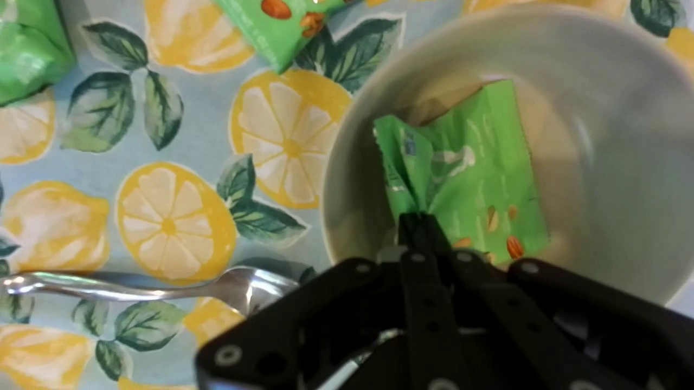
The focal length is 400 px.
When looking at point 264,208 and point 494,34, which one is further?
point 264,208

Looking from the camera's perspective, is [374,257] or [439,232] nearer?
[439,232]

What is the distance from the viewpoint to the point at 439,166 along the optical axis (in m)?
0.178

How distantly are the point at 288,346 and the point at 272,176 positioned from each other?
148 mm

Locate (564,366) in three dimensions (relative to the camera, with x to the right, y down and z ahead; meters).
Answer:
(0.040, 0.032, 0.075)

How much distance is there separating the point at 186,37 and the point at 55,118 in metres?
0.096

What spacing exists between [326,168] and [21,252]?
9.36 inches

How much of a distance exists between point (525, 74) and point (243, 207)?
0.541 ft

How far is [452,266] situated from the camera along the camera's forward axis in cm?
12.4

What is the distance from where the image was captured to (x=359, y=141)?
172 mm

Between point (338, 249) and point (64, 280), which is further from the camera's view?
point (64, 280)

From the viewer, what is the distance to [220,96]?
217mm

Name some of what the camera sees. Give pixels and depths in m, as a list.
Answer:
- green packet (482, 173): 0.181 m
- pale bowl (624, 145): 0.165 m
- spoon (163, 294): 0.258 m

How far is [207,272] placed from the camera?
251 millimetres

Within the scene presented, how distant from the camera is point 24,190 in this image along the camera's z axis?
247mm

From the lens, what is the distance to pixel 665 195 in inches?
5.98

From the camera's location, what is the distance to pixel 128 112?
22.5 centimetres

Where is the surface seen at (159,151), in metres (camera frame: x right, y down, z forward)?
(-0.110, -0.026, 0.230)
